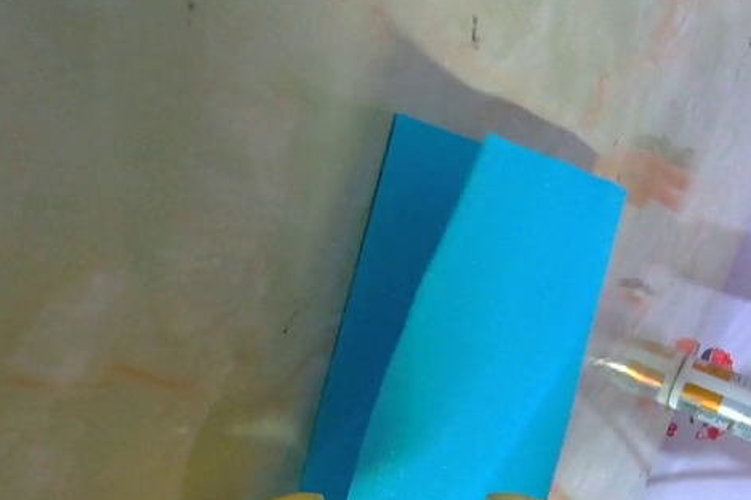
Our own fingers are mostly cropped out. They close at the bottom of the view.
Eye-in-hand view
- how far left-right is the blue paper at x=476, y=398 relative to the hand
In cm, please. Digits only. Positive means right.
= 1.3
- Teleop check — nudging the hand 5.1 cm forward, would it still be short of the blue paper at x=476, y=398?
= no
